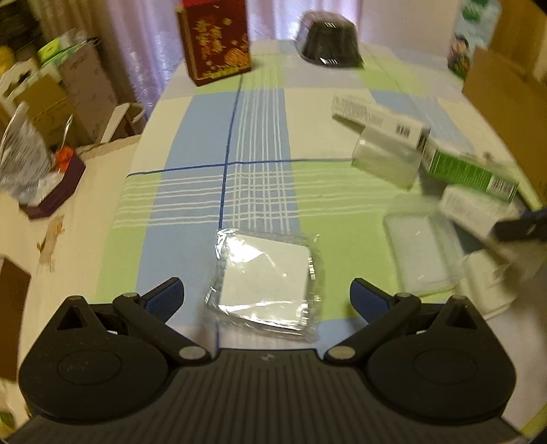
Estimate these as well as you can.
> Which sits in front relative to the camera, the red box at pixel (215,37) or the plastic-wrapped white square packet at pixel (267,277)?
The plastic-wrapped white square packet.
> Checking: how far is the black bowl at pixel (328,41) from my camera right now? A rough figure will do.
386 millimeters.
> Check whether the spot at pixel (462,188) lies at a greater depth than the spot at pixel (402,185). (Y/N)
N.
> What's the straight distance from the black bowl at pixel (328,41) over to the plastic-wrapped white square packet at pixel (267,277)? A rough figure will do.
448 millimeters.
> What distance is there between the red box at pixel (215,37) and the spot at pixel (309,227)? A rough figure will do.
335 millimeters.
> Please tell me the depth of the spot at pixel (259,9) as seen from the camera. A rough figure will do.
1030 millimeters.
